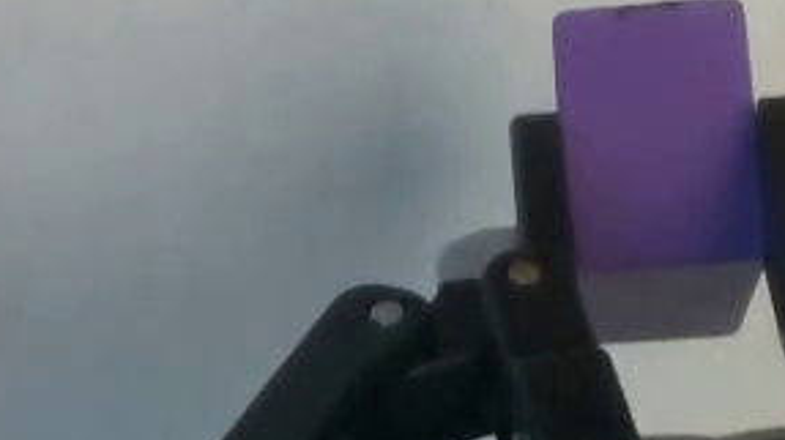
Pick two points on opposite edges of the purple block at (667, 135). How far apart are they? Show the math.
Real size ~ 2.3 cm
Endpoints: (565, 145), (750, 128)
Size in the image = sqrt((750 - 565)**2 + (145 - 128)**2) = 186 px
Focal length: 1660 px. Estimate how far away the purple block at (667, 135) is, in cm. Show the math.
Depth = focal length * real size / size in the image = 1660 * 2.3 / 186 = 20.5 cm
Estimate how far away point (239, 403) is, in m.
0.37
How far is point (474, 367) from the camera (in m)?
0.18
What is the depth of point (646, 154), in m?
0.21
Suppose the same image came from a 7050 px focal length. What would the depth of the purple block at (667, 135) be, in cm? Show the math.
Depth = focal length * real size / size in the image = 7050 * 2.3 / 186 = 87.2 cm
